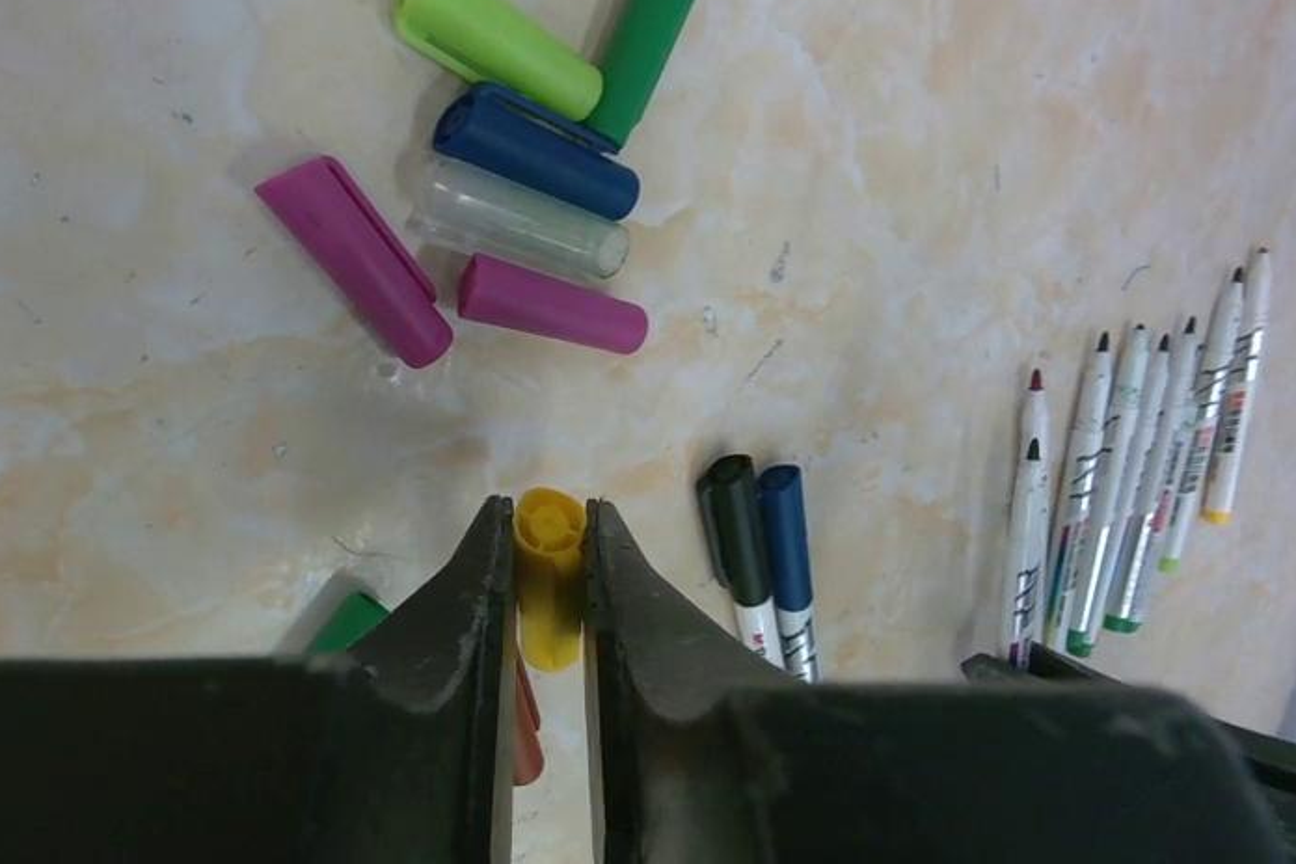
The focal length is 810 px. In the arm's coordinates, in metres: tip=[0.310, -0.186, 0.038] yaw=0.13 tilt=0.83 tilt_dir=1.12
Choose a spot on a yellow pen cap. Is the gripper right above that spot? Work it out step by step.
Yellow pen cap: pixel (552, 557)
Going straight down, the gripper lands at: (491, 488)
Gap right in the picture ~ -0.011 m, after correcting for the viewing angle (in raw pixels, the point is right of the landing spot)
Gap up in the picture ~ 0.001 m
Picture right, in the arm's axes = (cos(yaw), sin(yaw)) = (cos(0.13), sin(0.13)) = (0.992, 0.130)
Picture up, in the arm's axes = (-sin(yaw), cos(yaw)) = (-0.130, 0.992)
Move = gap right * picture right + gap up * picture up = -0.011 * (0.992, 0.130) + 0.001 * (-0.130, 0.992) = (-0.011, 0.000) m
Target = tip + move = (0.310, -0.186) + (-0.011, 0.000) = (0.299, -0.186) m
Distance to move = sqrt((-0.011)**2 + 0.000**2) = 0.011 m
Lined up (within 0.02 m)? 0.011 < 0.02, so yes
